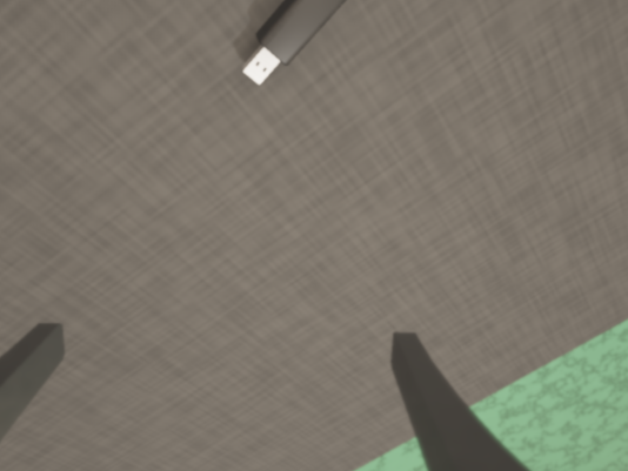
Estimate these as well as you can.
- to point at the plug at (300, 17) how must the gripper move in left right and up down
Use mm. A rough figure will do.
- 17 millimeters to the right, 71 millimeters up
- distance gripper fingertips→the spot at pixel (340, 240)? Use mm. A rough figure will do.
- 166 millimeters
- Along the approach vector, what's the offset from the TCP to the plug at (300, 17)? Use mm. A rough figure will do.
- 101 millimeters
